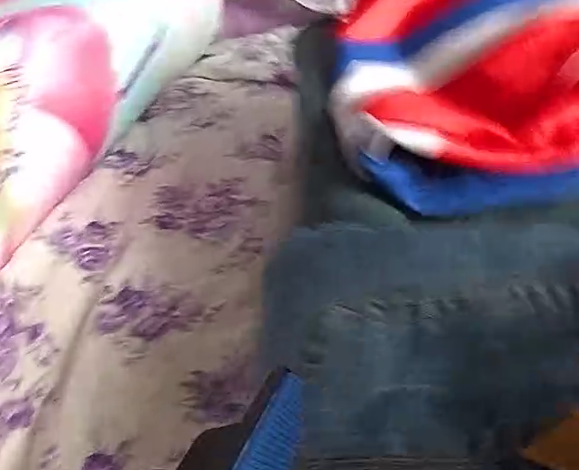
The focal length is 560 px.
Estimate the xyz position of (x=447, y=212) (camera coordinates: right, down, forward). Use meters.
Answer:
(0.061, -0.009, 0.210)

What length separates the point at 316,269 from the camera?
185 mm

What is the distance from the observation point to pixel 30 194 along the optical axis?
293 mm

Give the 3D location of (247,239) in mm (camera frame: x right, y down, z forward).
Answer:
(-25, 2, 322)

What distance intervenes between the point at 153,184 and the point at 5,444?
0.685 feet

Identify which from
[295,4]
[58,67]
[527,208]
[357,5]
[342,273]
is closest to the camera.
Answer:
[342,273]

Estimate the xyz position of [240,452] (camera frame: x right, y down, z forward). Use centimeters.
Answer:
(-1.0, 3.6, 8.8)

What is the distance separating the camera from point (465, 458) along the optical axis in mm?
139

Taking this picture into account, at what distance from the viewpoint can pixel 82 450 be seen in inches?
8.07

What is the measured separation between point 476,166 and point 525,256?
0.04 meters

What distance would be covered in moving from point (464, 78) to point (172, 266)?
0.18 m

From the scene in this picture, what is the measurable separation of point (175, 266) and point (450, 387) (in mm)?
187

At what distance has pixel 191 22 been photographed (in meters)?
0.50

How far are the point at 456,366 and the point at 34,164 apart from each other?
25.3 centimetres

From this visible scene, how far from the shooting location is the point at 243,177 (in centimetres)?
37.9

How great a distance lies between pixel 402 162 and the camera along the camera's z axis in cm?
20.8

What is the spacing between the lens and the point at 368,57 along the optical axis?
0.864 feet

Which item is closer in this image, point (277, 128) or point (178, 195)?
point (178, 195)

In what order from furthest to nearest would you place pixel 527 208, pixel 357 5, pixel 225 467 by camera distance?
pixel 357 5 > pixel 527 208 > pixel 225 467

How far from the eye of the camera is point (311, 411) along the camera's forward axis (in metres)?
0.15

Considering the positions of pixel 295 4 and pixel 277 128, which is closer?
pixel 277 128

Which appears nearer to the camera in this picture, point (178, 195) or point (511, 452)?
point (511, 452)
